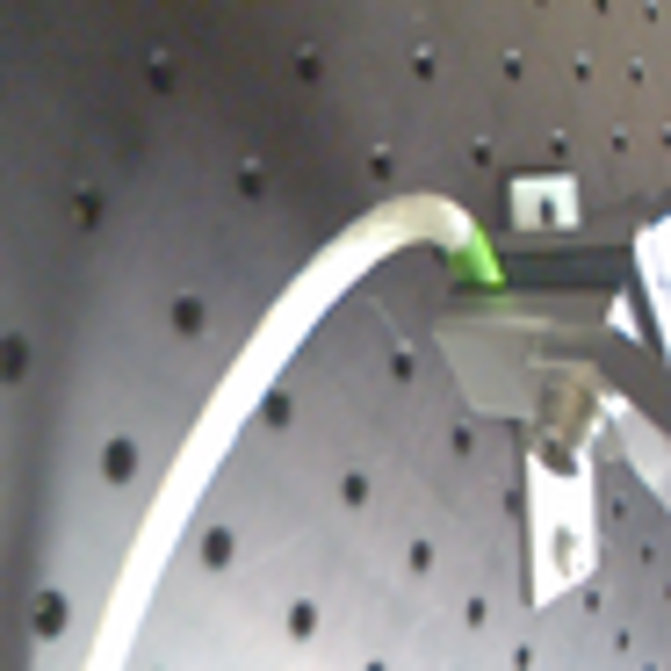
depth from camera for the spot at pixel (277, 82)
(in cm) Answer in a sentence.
The spot at pixel (277, 82) sits about 15cm away.
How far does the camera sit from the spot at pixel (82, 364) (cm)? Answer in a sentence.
The depth is 13cm.
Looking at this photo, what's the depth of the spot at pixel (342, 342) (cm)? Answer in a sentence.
I'd estimate 16cm.
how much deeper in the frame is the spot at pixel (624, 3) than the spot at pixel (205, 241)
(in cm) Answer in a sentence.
The spot at pixel (624, 3) is 9cm farther back.
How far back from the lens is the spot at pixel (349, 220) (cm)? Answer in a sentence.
I'd estimate 16cm.
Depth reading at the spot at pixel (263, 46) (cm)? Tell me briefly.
About 15cm from the camera.
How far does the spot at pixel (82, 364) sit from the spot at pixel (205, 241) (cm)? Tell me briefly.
roughly 3cm
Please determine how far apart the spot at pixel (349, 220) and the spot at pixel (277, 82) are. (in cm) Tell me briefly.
Estimated: 3cm.
